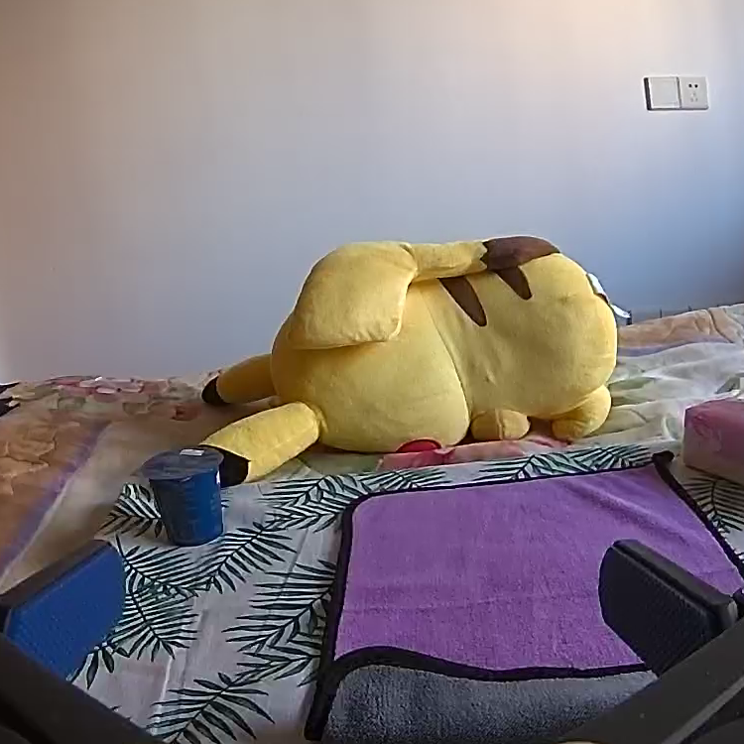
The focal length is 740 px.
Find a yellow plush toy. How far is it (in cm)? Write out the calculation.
Position in the image: (401, 344)
Endpoints: (393, 243), (418, 439)
Size in pixels = √((418 − 393)² + (439 − 243)²) = 198 px
Real size ≈ 21.1 cm
Depth = focal length × real size ÷ size in pixels = 740 × 21.1 ÷ 198 = 78.9 cm
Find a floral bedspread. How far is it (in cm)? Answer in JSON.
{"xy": [38, 483], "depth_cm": 70.6}
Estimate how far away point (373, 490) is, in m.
0.660
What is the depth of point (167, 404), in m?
0.975
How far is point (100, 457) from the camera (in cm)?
78.7
